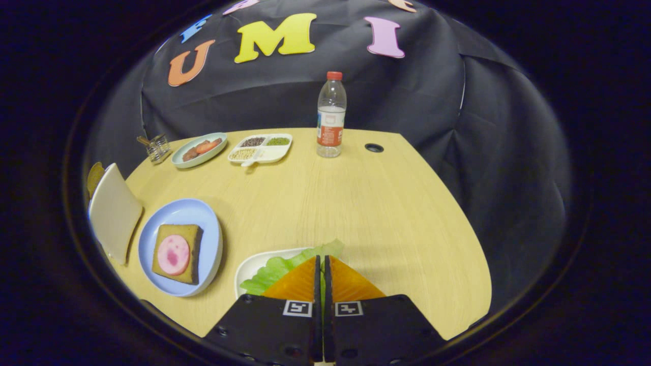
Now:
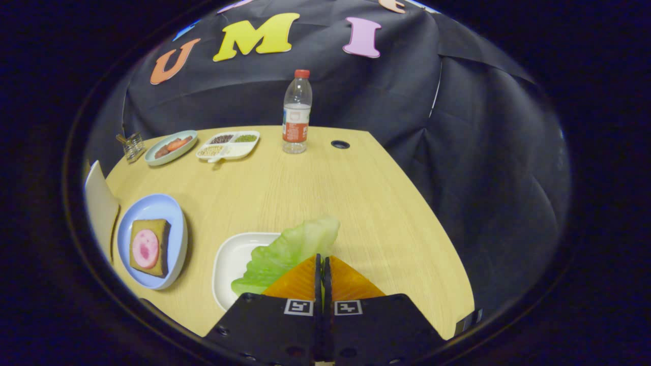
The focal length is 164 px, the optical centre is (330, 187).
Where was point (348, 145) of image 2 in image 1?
[382, 149]
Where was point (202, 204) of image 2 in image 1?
[236, 209]
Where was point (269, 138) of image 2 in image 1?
[302, 141]
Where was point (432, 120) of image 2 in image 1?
[460, 121]
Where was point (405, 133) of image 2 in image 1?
[435, 135]
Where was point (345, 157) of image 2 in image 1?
[380, 161]
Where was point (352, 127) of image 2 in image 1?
[384, 130]
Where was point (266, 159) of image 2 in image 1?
[301, 163]
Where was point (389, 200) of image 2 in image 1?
[426, 206]
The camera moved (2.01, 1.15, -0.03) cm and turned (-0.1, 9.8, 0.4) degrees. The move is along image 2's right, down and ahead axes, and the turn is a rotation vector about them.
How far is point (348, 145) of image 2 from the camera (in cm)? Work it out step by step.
Same point in image 1: (382, 149)
Lens distortion: too large to triangulate
Depth by eye ≈ 48.5 cm
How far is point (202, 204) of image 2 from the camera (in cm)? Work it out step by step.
Same point in image 1: (236, 209)
Lens distortion: too large to triangulate
Depth by eye ≈ 22.7 cm
